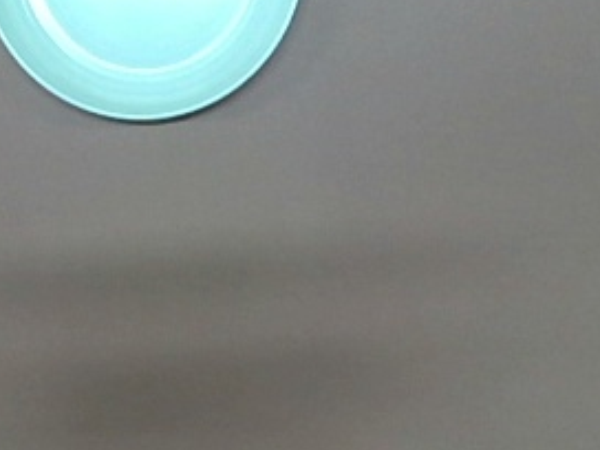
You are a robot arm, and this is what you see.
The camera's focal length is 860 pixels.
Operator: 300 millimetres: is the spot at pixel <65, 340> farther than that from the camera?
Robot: Yep.
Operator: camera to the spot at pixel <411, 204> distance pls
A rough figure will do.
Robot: 573 millimetres.
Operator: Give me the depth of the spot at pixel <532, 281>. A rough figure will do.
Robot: 592 millimetres.
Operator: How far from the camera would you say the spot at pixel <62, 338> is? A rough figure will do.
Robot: 564 millimetres.
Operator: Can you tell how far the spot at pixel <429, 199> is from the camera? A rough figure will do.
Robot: 574 millimetres.
